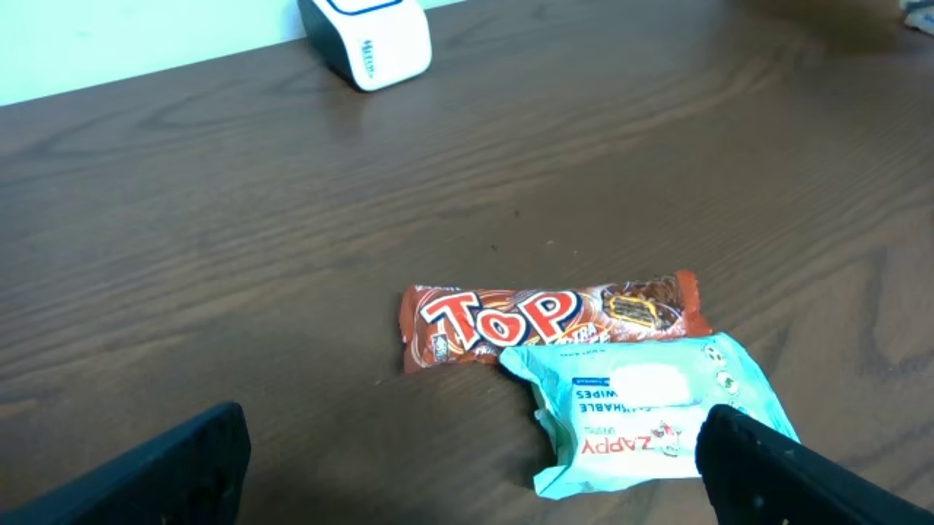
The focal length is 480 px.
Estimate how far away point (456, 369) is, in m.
0.255
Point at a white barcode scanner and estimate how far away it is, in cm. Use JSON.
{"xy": [368, 34], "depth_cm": 41.1}
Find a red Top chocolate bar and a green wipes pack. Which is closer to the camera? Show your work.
Red Top chocolate bar: pixel (458, 323), depth ≈ 25.7 cm
Green wipes pack: pixel (628, 394), depth ≈ 21.0 cm
Compare the depths: 21.0 < 25.7
Closer to the camera: green wipes pack
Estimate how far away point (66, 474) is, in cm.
21.3
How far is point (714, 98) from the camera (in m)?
0.456
